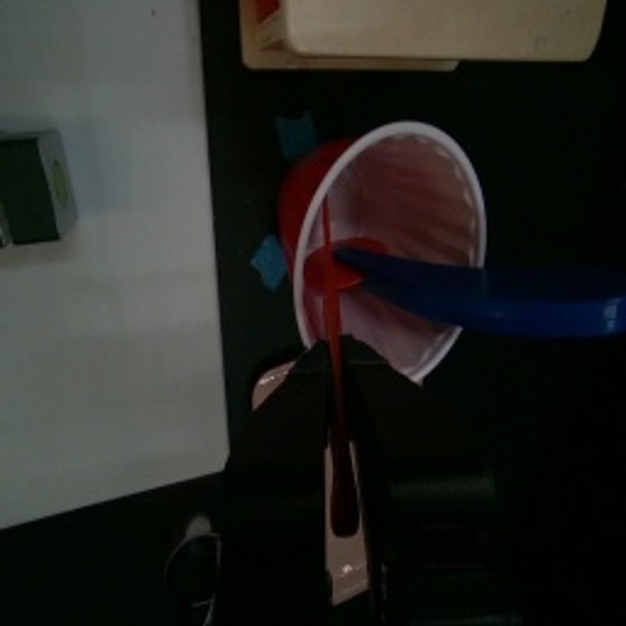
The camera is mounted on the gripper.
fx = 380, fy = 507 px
the surface at 235,421 distance from viewpoint	11.8 inches
the surface at 245,64 to the surface at 30,130 dist	4.8 inches
straight-line distance the surface at 346,125 to the surface at 539,260	8.6 inches
the surface at 346,125 vs the surface at 539,260 nearer	The surface at 346,125
the surface at 438,118 camera range	11.2 inches
range to the surface at 245,64	8.9 inches
